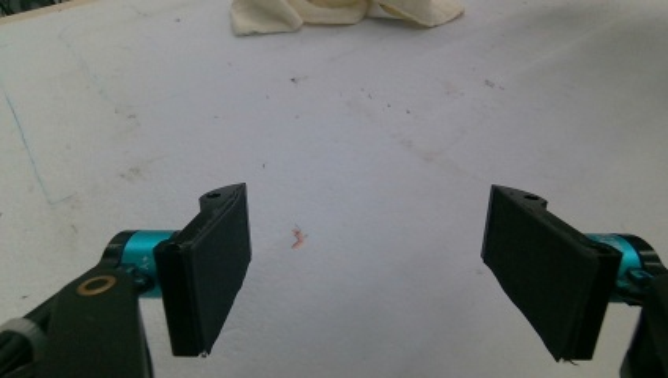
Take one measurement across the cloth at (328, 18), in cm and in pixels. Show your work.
True size ≈ 20.8 cm
Edges: (232, 18), (454, 18)
Size in the image = 454 - 232 = 222 px
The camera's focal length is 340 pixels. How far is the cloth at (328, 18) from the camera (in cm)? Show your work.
Depth = focal length · true size / size in the image = 340 · 20.8 / 222 = 31.9 cm
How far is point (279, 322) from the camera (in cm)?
14.4
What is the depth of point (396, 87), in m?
0.25
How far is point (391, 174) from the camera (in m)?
0.20
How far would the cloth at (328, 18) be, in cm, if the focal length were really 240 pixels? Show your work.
Depth = focal length · true size / size in the image = 240 · 20.8 / 222 = 22.5 cm
